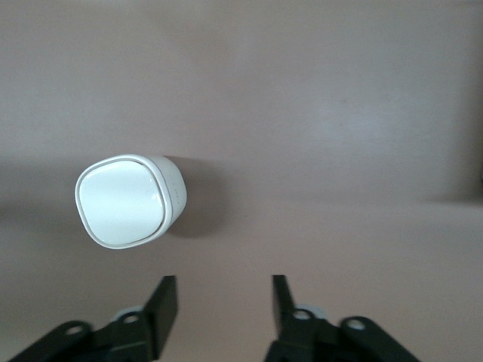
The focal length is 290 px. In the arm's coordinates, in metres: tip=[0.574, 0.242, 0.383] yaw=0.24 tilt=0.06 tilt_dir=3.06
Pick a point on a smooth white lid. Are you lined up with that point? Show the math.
Smooth white lid: pixel (119, 197)
Where the gripper would land: (252, 187)
Offset right in the picture ≈ -0.181 m
Offset up in the picture ≈ 0.006 m (measured in the arm's xy plane; from this camera angle, the point appears below the landing spot)
Picture right, in the arm's axes = (cos(yaw), sin(yaw)) = (cos(0.24), sin(0.24)) = (0.971, 0.238)
Picture up, in the arm's axes = (-sin(yaw), cos(yaw)) = (-0.238, 0.971)
Move = offset right * picture right + offset up * picture up = -0.181 * (0.971, 0.238) + 0.006 * (-0.238, 0.971) = (-0.177, -0.037) m
New position = tip + move = (0.574, 0.242) + (-0.177, -0.037) = (0.397, 0.205) m
Distance to move = sqrt((-0.177)^2 + (-0.037)^2) = 0.181 m
Lined up (within 0.02 m)? 0.181 >= 0.02, so no
